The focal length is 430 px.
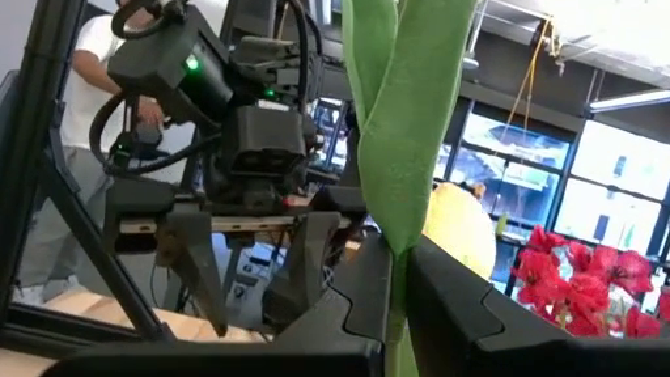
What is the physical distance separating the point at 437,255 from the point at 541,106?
4659 mm

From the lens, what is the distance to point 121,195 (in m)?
0.267

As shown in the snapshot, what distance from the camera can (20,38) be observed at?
2663 millimetres

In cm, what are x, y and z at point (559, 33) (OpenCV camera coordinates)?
(210.1, -145.2, 379.4)

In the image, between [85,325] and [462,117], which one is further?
[462,117]

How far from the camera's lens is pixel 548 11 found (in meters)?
3.554

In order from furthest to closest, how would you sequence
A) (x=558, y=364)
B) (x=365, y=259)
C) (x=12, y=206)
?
(x=12, y=206) → (x=365, y=259) → (x=558, y=364)

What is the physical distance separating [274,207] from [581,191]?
468.0 centimetres

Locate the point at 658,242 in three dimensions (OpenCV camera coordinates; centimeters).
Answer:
(333.3, 56.1, 411.5)

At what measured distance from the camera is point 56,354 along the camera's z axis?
1.724 ft

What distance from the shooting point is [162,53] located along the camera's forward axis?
286mm

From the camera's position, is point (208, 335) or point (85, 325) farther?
point (208, 335)

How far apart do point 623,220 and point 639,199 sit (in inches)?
10.71

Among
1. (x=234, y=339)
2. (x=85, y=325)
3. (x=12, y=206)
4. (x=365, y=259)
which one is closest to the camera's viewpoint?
(x=365, y=259)

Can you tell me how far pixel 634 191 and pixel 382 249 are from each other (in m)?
5.098

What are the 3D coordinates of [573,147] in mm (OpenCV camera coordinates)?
(2452, -423, 4174)

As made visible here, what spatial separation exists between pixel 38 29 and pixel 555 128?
4.548 meters

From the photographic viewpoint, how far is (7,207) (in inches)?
19.90

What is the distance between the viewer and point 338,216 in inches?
12.62

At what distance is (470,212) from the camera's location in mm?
175

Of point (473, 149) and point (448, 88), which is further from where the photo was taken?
point (473, 149)

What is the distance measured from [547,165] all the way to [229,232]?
14.885 feet

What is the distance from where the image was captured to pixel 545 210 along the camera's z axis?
4.270 m
